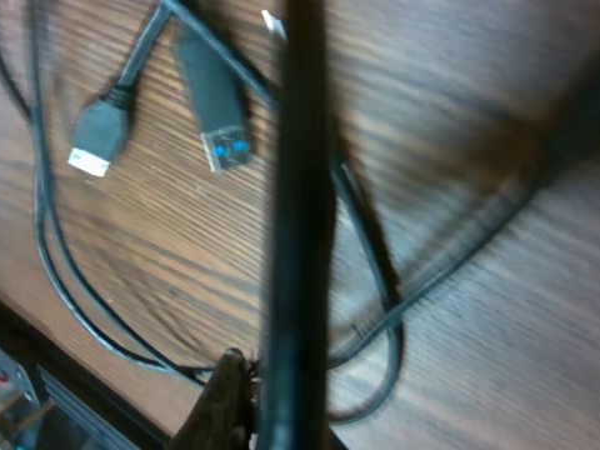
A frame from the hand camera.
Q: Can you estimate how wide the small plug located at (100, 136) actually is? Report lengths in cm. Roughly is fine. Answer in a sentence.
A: The real width of the small plug located at (100, 136) is roughly 2 cm.
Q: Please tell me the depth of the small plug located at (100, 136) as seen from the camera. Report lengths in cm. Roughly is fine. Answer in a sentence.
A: Relative to the camera, the small plug located at (100, 136) sits at a depth of 15 cm.
